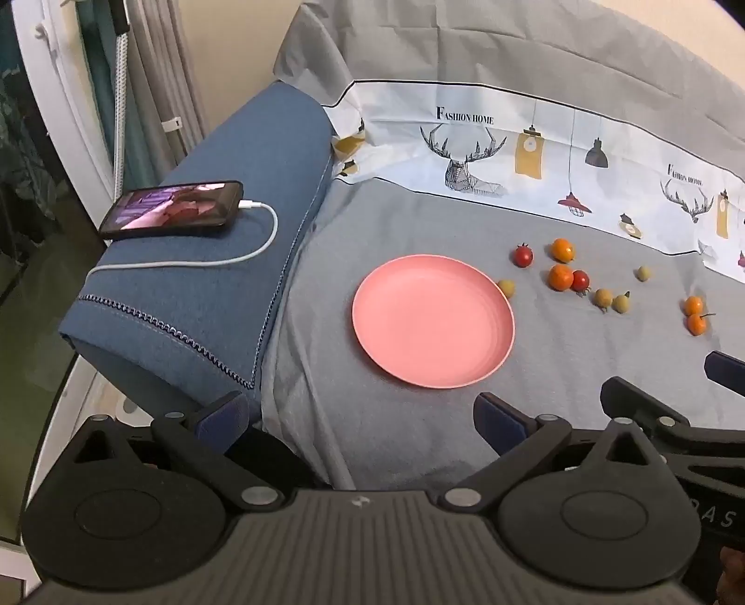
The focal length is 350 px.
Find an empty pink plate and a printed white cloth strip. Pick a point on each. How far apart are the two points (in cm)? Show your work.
Empty pink plate: at (433, 321), depth ≈ 42.5 cm
Printed white cloth strip: at (536, 149), depth ≈ 62.2 cm
Difference across the image ≈ 46.2 cm
Depth difference = 62.2 - 42.5 = 19.7 cm
Distance = √(difference across the image² + depth difference²) = √(46.2² + 19.7²) = 50.2 cm
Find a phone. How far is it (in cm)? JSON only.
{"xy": [172, 210], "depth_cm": 30.9}
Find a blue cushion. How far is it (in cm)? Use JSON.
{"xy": [203, 302], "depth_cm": 28.3}
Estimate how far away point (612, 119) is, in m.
0.534
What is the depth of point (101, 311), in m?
0.241
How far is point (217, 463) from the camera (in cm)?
7.0
